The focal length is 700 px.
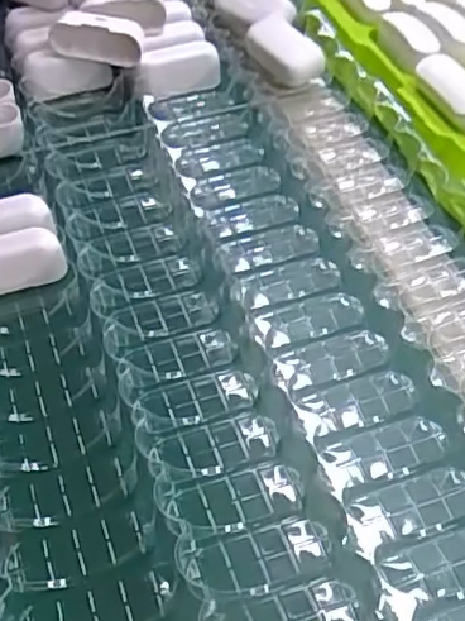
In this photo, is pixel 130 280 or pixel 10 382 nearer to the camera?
pixel 10 382

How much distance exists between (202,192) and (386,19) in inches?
8.17

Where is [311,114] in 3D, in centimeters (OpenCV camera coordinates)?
(5.5, -13.3, 52.7)

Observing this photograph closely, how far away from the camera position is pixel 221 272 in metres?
0.428

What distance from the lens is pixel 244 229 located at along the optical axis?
45.2 centimetres

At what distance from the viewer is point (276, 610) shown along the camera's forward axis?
284 millimetres

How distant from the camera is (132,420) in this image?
0.344 m

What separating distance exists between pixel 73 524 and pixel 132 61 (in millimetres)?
347

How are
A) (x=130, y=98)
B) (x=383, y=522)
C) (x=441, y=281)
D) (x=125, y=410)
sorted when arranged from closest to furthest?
(x=383, y=522) < (x=125, y=410) < (x=441, y=281) < (x=130, y=98)

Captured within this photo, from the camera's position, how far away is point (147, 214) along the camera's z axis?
463 mm

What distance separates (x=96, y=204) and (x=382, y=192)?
0.182 metres

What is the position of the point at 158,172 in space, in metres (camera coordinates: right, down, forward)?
(-0.050, -0.088, 0.487)

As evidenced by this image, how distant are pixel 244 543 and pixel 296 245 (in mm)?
198

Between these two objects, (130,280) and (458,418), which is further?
(130,280)

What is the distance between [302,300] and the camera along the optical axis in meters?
0.407

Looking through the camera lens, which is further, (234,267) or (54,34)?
(54,34)

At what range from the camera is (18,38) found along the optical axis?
554mm

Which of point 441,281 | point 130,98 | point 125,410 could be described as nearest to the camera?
point 125,410

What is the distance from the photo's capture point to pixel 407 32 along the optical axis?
56.4 centimetres

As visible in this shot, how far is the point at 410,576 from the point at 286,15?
0.436 meters

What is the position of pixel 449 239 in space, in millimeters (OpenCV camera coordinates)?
(130, -40, 439)

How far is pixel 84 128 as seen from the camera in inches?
20.48

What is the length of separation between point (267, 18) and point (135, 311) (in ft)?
0.917
